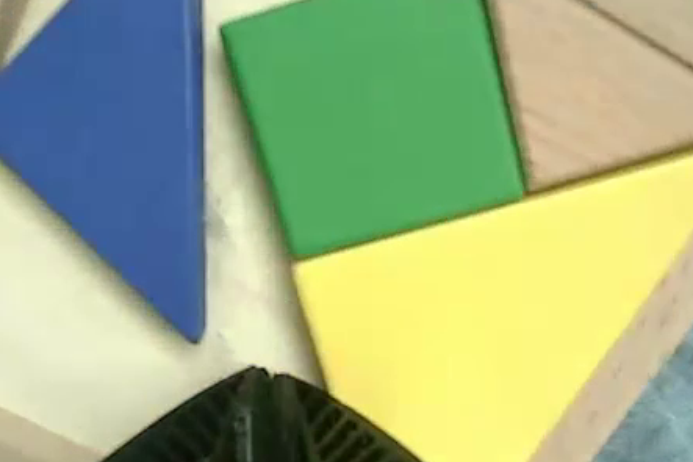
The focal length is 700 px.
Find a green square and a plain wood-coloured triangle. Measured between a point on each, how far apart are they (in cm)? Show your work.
Green square: pixel (376, 99), depth ≈ 9.9 cm
Plain wood-coloured triangle: pixel (595, 83), depth ≈ 9.9 cm
Difference across the image ≈ 3.1 cm
Depth difference = 9.9 - 9.9 = 0.0 cm
Total distance = √(difference across the image² + depth difference²) = √(3.1² + 0.0²) = 3.1 cm
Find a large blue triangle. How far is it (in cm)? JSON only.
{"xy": [108, 137], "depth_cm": 10.3}
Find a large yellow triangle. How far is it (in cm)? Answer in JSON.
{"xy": [485, 332], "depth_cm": 10.7}
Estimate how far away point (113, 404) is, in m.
0.12
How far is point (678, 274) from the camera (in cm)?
10.4
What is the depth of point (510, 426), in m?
0.11
